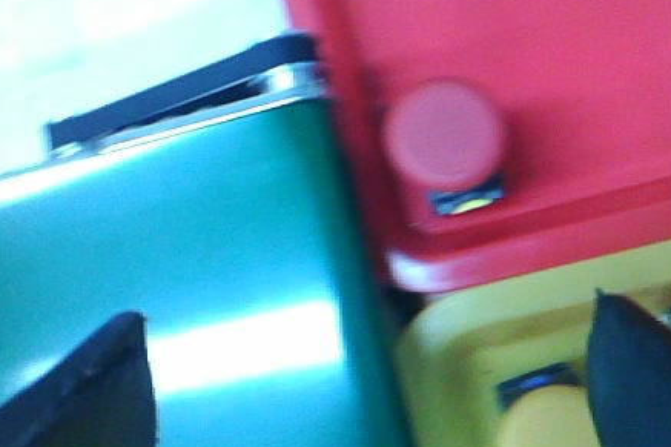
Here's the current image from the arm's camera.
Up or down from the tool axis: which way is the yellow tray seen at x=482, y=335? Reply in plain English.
It's down.
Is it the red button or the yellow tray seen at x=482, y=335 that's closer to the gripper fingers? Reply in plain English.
It's the red button that's closer.
